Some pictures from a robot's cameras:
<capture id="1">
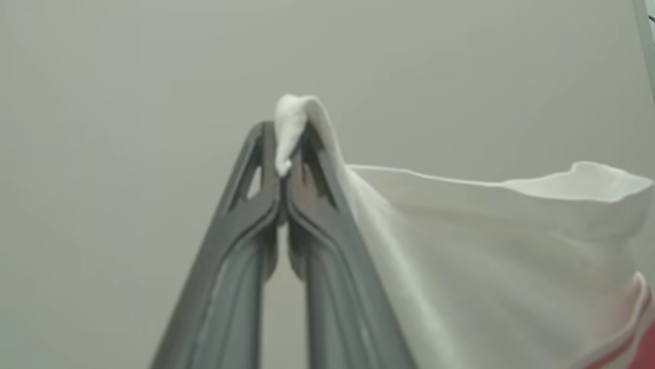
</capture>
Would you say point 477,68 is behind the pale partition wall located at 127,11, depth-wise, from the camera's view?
Yep.
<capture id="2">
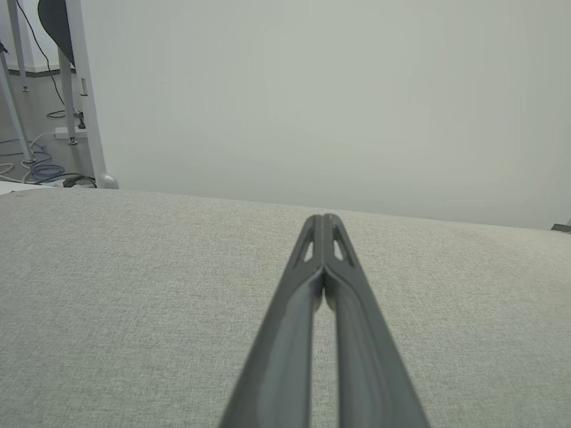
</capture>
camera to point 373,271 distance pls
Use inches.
13.0 inches.
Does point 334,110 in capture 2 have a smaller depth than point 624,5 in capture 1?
Yep.
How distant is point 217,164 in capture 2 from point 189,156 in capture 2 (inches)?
2.5 inches.
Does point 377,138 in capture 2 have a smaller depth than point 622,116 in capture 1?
Yep.
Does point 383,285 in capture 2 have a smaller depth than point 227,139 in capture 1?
Yep.
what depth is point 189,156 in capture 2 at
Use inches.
26.4 inches.
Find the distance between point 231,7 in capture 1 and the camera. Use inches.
24.4 inches.
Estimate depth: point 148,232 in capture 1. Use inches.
23.9 inches.
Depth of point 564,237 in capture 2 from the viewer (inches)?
20.5 inches.
